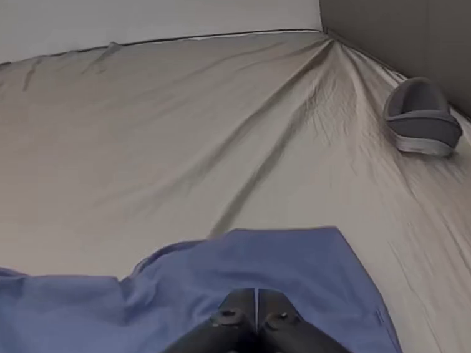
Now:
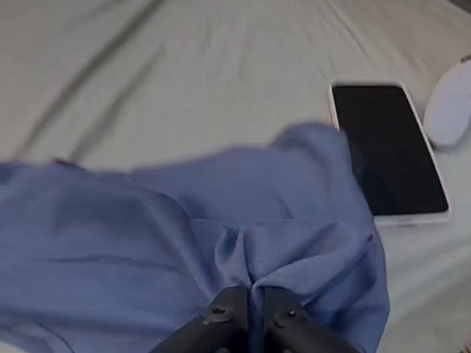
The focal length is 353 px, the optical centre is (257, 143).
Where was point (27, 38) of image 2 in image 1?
[79, 207]
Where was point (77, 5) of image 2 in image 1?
[142, 170]
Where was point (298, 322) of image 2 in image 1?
on the gripper
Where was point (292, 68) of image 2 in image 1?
out of view
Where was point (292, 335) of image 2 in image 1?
on the gripper
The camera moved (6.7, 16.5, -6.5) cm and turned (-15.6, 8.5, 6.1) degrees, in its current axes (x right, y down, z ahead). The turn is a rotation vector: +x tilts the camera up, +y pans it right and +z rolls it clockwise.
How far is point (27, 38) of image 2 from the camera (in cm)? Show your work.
Same point in image 1: (79, 207)
Lens distortion: too large to triangulate
Depth ≈ 46.5 cm
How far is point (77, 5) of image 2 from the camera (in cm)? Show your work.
Same point in image 1: (142, 170)
Lens distortion: too large to triangulate
Depth ≈ 53.0 cm
